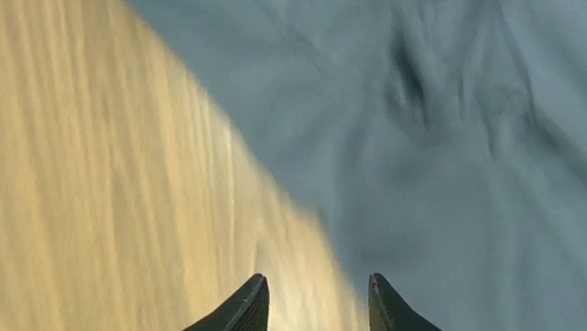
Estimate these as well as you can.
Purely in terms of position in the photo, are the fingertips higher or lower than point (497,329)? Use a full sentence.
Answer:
In the photo, the fingertips appear higher than point (497,329).
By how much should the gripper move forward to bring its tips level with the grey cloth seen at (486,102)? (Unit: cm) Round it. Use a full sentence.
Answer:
To be level with the grey cloth seen at (486,102), the gripper must still advance 10 centimetres.
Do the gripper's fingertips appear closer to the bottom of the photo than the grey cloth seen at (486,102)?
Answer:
Yes.
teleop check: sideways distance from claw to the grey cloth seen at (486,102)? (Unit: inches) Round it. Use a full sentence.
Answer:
Laterally, the grey cloth seen at (486,102) lies away from the gripper tips by 3 inches right.
